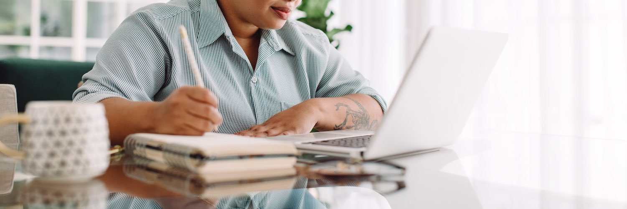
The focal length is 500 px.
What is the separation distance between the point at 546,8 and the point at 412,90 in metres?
2.05

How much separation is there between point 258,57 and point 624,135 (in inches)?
67.3

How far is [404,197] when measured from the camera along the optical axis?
501 millimetres

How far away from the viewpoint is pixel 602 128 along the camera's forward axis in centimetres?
222

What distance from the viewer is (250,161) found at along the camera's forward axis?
591 mm

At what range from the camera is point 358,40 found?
385cm

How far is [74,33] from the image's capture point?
3.95 m

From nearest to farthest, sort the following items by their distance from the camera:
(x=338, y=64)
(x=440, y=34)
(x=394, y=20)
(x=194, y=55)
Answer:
(x=440, y=34)
(x=194, y=55)
(x=338, y=64)
(x=394, y=20)

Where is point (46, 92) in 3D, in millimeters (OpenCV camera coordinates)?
(-1116, -50, 2086)

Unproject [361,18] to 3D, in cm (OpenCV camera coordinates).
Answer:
(37, -66, 383)

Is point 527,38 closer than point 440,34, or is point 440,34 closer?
point 440,34

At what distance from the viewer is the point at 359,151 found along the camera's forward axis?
70 cm

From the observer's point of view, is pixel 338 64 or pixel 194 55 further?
pixel 338 64

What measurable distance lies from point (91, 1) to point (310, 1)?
213 centimetres

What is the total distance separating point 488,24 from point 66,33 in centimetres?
316

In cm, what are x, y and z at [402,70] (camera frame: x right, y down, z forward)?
(64, -24, 358)

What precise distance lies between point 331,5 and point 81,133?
12.2 feet

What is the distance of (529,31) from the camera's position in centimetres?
252

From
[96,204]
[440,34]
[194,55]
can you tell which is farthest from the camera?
[194,55]

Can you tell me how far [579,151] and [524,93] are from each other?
1646 mm

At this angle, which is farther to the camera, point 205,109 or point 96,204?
point 205,109

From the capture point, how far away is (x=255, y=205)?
0.45 m

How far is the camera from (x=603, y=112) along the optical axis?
2.21m
